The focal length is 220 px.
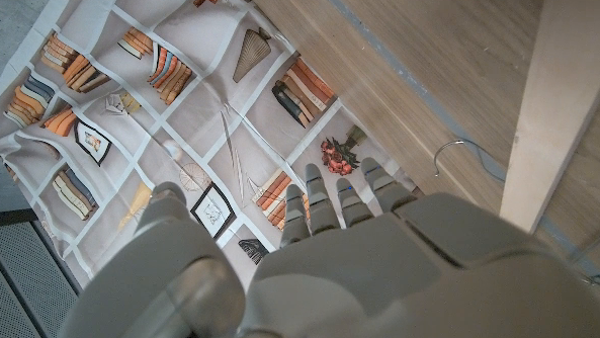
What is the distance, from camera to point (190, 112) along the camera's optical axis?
0.57 m

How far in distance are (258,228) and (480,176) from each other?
1.418 feet

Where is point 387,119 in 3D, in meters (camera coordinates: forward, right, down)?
(0.396, 0.148, -0.077)

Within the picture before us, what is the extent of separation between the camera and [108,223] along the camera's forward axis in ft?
1.99

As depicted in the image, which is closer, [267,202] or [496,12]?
[496,12]

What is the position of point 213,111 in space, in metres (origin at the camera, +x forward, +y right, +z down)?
(0.575, -0.225, -0.136)

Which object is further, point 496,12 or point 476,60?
point 476,60

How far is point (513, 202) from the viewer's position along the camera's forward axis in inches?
8.89

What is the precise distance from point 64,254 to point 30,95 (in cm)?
46.7

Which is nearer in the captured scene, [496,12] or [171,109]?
[496,12]

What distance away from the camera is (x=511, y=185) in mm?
209

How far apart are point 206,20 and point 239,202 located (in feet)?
1.45

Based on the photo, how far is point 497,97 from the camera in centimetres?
18.8

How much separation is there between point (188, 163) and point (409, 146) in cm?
50.9

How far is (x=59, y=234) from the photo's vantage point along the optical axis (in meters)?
0.62

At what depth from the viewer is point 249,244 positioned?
1.797ft

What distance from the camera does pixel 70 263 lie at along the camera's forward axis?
2.039 feet

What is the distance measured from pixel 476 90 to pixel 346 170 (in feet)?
1.11

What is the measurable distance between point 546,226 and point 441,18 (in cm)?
22.4

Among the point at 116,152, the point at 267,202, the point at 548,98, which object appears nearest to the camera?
the point at 548,98

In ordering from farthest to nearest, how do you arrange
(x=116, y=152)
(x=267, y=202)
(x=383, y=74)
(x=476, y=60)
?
(x=116, y=152), (x=267, y=202), (x=383, y=74), (x=476, y=60)

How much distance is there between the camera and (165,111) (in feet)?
1.88

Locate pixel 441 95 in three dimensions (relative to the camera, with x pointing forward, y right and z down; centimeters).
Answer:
(24.0, 14.5, -6.9)
